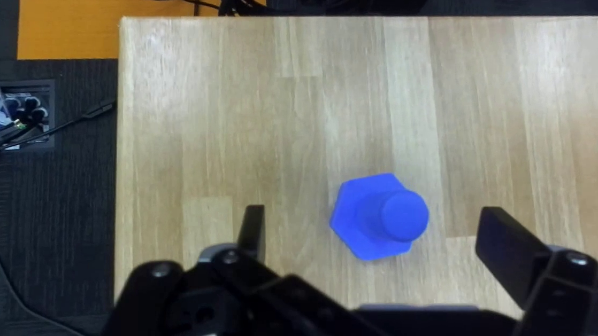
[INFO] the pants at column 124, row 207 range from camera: not in view
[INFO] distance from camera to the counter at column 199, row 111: 23 centimetres
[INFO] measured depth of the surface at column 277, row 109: 23 centimetres
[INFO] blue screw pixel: column 378, row 219
